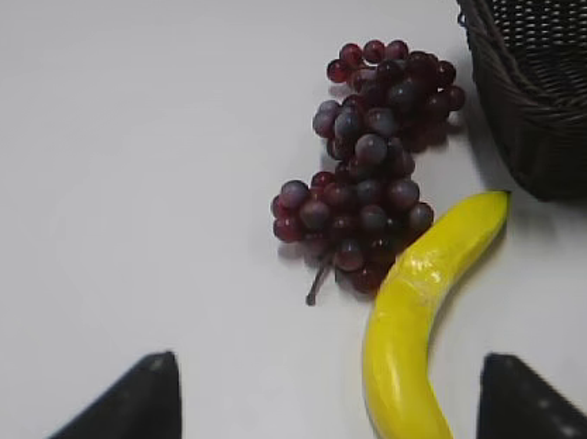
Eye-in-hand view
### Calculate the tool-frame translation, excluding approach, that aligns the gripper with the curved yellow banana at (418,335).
right 4.9 centimeters, then down 10.7 centimeters

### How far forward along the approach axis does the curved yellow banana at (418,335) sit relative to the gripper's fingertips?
20.9 centimeters

